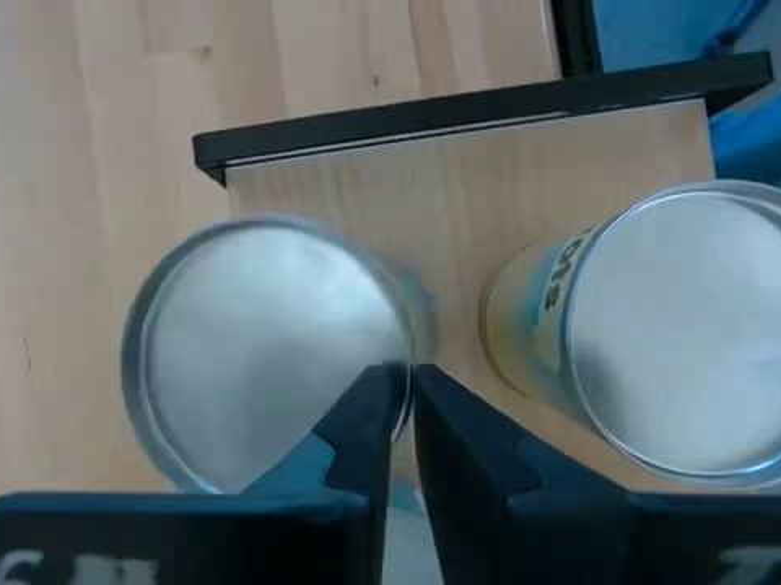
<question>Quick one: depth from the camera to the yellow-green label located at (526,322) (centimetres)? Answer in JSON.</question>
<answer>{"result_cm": 15.4}</answer>
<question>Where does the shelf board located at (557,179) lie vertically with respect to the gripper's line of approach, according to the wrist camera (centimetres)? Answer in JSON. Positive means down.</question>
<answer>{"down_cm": -2.8}</answer>
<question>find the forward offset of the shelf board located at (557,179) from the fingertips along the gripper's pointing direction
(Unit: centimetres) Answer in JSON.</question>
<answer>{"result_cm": 12.3}</answer>
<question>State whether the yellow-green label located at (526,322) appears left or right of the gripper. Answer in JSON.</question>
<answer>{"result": "right"}</answer>
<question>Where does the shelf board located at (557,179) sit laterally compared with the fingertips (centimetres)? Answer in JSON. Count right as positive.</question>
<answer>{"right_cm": 7.5}</answer>
